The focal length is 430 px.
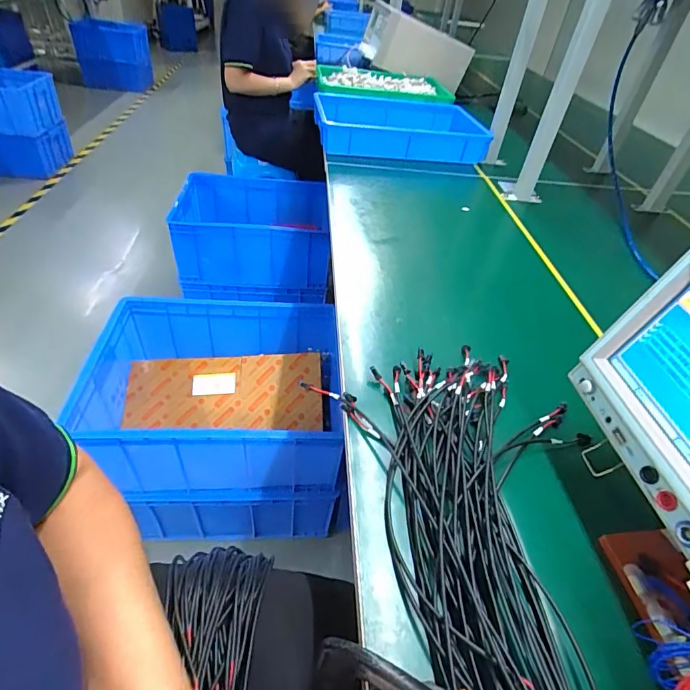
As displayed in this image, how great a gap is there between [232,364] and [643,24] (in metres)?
1.156

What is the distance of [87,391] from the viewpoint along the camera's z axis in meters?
0.837

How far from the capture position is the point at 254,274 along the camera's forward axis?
1.462 meters

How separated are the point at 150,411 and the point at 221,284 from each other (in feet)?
1.990

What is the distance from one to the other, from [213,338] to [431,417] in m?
0.781

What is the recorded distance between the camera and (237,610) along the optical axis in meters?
0.426

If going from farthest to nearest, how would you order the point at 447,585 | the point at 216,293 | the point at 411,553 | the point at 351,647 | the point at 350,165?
the point at 216,293 → the point at 350,165 → the point at 411,553 → the point at 447,585 → the point at 351,647

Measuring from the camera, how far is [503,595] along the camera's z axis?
35.5 cm

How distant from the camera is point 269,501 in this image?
93.8 centimetres

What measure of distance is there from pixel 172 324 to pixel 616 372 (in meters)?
0.966

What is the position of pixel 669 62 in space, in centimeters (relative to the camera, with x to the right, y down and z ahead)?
(80.1, -69.9, 106.2)

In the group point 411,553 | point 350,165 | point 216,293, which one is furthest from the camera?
point 216,293

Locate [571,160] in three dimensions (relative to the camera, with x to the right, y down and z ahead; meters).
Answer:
(0.633, -0.516, 1.200)

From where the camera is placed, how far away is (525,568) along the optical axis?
14.56 inches

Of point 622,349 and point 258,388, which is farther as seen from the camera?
point 258,388

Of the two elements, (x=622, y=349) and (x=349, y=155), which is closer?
(x=622, y=349)

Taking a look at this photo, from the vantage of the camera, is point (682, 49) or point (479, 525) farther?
point (682, 49)

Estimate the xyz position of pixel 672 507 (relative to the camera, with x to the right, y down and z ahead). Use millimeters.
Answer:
(246, 122, 324)

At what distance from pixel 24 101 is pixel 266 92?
1452 millimetres

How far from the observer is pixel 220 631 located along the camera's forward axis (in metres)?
0.407

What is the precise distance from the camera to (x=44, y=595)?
8.57 inches

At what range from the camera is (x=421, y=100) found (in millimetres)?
1283

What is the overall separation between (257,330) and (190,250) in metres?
0.476
